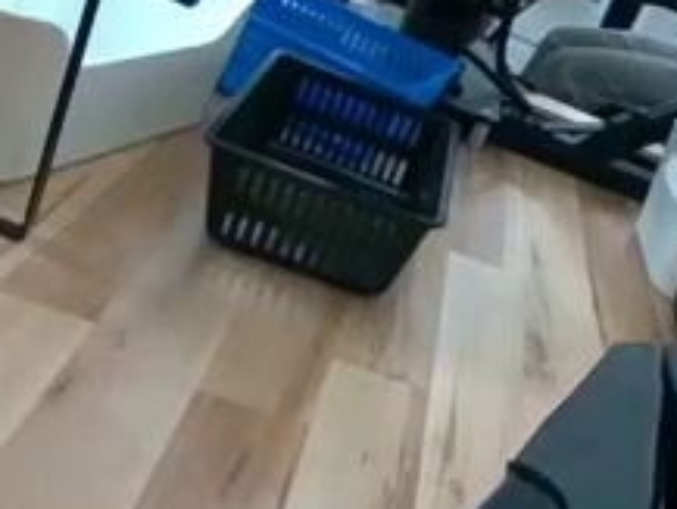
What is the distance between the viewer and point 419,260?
0.56m

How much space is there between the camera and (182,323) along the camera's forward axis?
1.434 ft

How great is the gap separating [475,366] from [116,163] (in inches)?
8.09

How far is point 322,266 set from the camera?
0.49 meters

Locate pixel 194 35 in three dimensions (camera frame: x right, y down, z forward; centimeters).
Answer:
(-7.3, -11.7, 56.9)

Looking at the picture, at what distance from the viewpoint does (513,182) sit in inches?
27.76

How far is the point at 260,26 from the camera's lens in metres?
0.64

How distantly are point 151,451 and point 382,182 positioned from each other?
11.08 inches

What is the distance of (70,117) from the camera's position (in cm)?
49.4

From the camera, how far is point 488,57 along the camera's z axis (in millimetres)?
776

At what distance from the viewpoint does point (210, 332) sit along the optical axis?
1.440 feet

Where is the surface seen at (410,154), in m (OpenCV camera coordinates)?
(0.044, -0.060, 0.612)

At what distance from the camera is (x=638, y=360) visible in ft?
0.31

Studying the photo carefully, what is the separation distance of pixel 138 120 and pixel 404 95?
15.0cm

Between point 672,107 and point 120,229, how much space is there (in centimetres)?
43.5

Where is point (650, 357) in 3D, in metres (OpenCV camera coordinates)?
(0.030, 0.010, 0.096)
